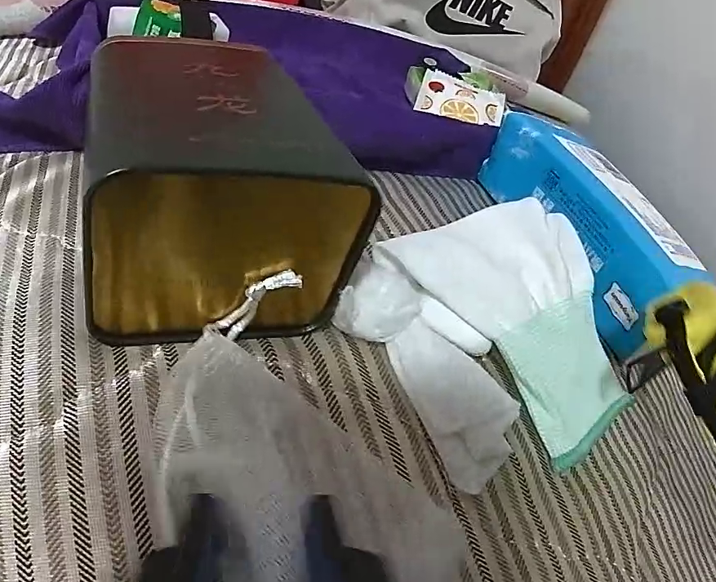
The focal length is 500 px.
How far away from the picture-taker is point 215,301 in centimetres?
14.4

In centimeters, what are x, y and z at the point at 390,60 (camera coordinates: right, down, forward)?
(3.8, -21.7, 43.8)

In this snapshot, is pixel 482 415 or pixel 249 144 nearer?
pixel 249 144

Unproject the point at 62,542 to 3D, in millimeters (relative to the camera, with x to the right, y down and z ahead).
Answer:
(-70, 59, 94)

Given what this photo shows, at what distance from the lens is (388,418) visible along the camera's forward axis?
0.525 ft

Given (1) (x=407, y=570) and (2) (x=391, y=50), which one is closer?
(1) (x=407, y=570)

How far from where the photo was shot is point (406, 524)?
13.3 centimetres

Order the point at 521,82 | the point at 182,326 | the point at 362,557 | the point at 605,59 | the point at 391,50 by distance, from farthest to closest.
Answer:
the point at 605,59, the point at 521,82, the point at 391,50, the point at 182,326, the point at 362,557

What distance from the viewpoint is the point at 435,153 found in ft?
0.963

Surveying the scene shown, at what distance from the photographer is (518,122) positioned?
28.8cm

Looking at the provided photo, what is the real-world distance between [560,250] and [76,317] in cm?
20.0

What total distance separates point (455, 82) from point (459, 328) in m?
0.248

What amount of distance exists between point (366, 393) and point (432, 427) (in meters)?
0.025

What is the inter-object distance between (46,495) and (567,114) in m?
0.702

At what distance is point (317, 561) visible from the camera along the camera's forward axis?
3.53 inches

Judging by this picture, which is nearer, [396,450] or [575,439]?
[396,450]

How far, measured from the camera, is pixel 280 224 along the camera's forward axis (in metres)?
0.133

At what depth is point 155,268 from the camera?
0.126 meters

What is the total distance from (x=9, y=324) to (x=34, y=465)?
0.167 feet

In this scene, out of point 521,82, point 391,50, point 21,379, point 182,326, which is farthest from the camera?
point 521,82

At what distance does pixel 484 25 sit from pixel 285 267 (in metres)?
0.517

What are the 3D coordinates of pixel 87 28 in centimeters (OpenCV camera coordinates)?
(-15.4, -17.3, 25.0)

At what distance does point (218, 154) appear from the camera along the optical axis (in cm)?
11.8
